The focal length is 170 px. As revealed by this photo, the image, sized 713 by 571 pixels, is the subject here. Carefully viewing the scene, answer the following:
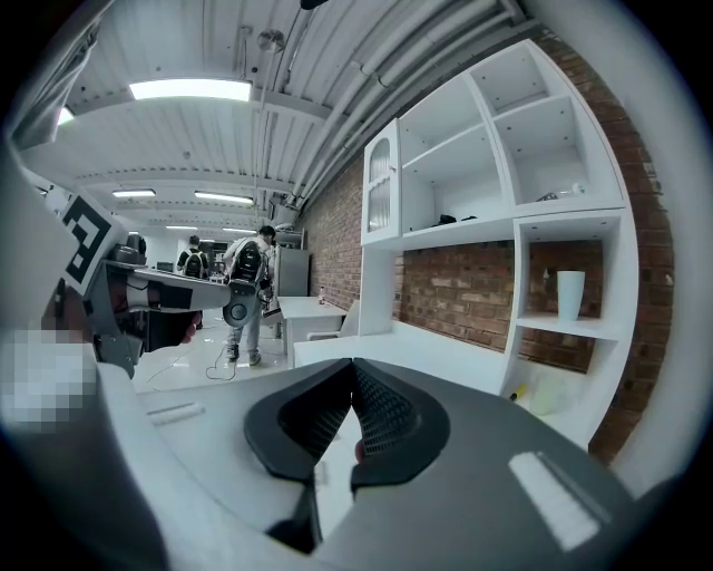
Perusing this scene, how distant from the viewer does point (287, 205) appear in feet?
11.18

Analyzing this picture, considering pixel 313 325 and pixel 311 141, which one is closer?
pixel 313 325

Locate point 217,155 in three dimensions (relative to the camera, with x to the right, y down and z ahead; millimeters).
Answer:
(-2228, -2002, 1904)

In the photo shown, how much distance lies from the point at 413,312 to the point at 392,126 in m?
1.04

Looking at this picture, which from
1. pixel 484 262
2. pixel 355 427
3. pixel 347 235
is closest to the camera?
pixel 355 427

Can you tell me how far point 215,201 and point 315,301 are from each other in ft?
13.69

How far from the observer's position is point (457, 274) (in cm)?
74.6

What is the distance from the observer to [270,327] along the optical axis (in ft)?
9.90

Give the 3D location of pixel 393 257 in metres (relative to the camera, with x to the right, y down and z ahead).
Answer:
(0.243, -0.133, 1.021)

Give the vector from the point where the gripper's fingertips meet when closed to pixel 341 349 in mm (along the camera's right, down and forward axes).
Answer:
(-54, 276, 633)

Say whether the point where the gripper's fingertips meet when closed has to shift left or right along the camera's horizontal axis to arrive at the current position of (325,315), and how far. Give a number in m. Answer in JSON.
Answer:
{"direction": "left", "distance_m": 0.248}

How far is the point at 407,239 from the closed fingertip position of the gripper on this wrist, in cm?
65.0

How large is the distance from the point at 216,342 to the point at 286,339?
1.21m

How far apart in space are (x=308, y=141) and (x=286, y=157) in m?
0.58

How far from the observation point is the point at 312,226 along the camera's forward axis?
3010 millimetres

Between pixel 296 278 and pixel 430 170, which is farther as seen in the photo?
pixel 296 278

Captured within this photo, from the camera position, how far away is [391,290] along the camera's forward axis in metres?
1.02

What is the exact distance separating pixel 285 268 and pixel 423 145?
8.262ft

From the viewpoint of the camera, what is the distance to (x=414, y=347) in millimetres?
783

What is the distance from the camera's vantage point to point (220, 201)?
3.49m

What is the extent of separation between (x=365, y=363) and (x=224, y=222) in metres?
5.61

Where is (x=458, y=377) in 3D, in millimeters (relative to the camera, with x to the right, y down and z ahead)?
(370, 354, 493)

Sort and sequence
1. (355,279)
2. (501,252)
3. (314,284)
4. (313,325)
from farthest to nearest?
(314,284) > (355,279) > (313,325) > (501,252)

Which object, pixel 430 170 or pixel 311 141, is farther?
pixel 311 141

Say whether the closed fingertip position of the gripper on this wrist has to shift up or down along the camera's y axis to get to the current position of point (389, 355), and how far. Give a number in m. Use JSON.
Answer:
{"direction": "down", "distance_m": 0.288}

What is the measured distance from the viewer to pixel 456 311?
0.74 metres

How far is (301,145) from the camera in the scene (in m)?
2.02
